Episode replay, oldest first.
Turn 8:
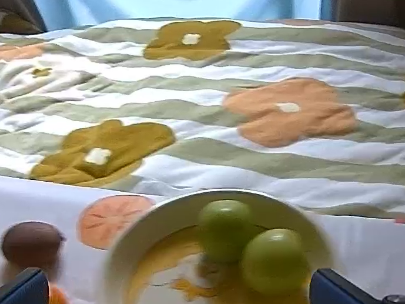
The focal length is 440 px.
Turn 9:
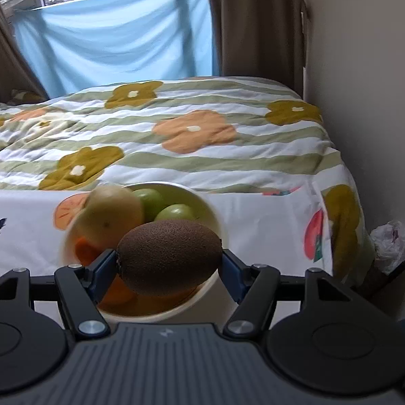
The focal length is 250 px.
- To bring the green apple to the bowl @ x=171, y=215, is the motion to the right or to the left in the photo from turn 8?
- Left
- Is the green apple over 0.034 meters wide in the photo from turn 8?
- Yes
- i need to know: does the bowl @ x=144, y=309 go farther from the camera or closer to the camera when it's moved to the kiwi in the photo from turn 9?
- Closer
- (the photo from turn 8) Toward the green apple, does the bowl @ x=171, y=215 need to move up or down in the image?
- Down
